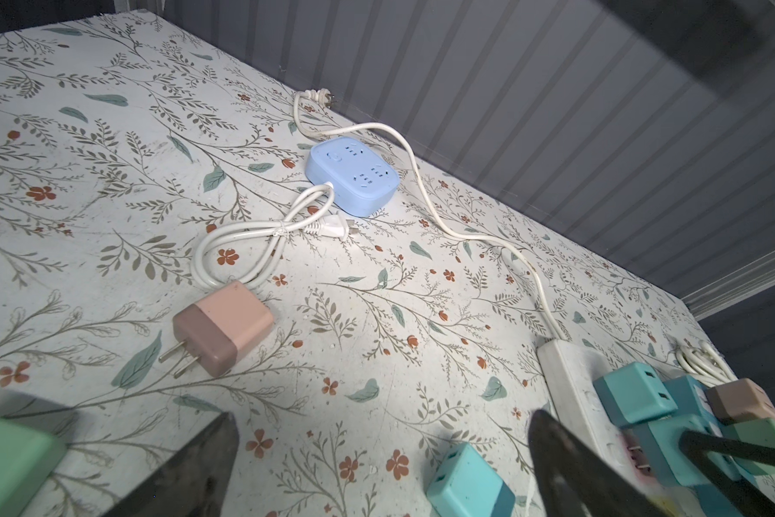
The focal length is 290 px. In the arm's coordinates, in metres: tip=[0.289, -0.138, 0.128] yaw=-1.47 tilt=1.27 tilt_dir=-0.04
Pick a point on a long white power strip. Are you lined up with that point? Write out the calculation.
Long white power strip: at (574, 365)
Spot straight below the gripper: (296, 492)
Gap right in the picture ≈ 0.258 m
Gap up in the picture ≈ 0.107 m
Picture right, in the arm's axes = (cos(yaw), sin(yaw)) = (cos(-1.47), sin(-1.47)) = (0.101, -0.995)
Picture up, in the arm's axes = (-sin(yaw), cos(yaw)) = (0.995, 0.101)
Move = gap right * picture right + gap up * picture up = 0.258 * (0.101, -0.995) + 0.107 * (0.995, 0.101) = (0.133, -0.246) m
Goal = tip + move = (0.289, -0.138) + (0.133, -0.246) = (0.422, -0.384) m
Distance to move = sqrt(0.133^2 + (-0.246)^2) = 0.280 m
Lined up (within 0.02 m)? 0.280 >= 0.02, so no
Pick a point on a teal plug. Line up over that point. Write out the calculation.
Teal plug: at (635, 397)
Spot straight below the gripper: (296, 492)
Gap right in the picture ≈ 0.271 m
Gap up in the picture ≈ 0.067 m
Picture right, in the arm's axes = (cos(yaw), sin(yaw)) = (cos(-1.47), sin(-1.47)) = (0.101, -0.995)
Picture up, in the arm's axes = (-sin(yaw), cos(yaw)) = (0.995, 0.101)
Move = gap right * picture right + gap up * picture up = 0.271 * (0.101, -0.995) + 0.067 * (0.995, 0.101) = (0.094, -0.263) m
Goal = tip + move = (0.289, -0.138) + (0.094, -0.263) = (0.383, -0.401) m
Distance to move = sqrt(0.094^2 + (-0.263)^2) = 0.279 m
Lined up before the move (within 0.02 m)? 0.279 >= 0.02, so no
